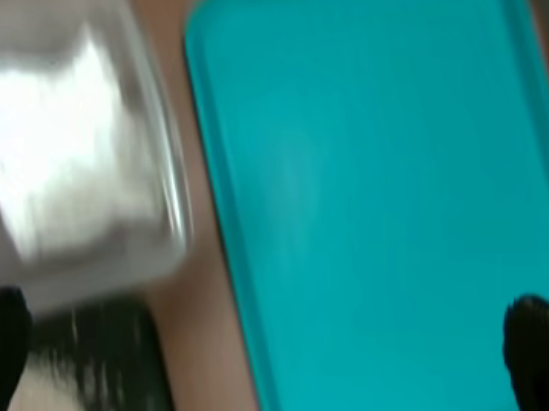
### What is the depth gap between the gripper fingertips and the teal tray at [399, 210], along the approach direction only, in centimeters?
28.0

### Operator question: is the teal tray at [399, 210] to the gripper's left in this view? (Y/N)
N

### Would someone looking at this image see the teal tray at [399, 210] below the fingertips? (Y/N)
N

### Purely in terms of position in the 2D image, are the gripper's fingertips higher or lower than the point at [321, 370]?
higher

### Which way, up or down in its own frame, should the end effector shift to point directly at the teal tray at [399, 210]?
down

